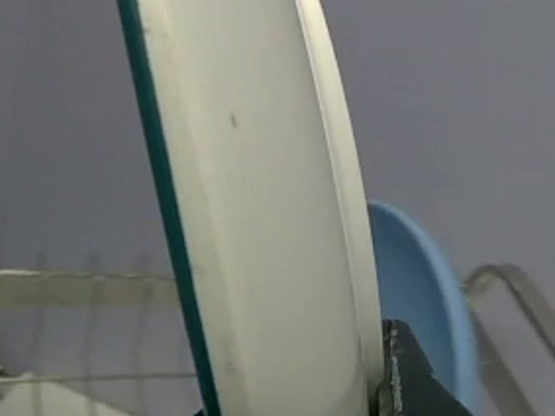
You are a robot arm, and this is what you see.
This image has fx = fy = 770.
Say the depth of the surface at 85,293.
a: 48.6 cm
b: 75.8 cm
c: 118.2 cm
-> a
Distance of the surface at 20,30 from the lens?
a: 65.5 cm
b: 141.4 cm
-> a
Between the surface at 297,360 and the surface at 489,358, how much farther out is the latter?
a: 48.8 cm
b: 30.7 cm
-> a
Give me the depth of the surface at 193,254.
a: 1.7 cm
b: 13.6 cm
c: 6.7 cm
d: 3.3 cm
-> c
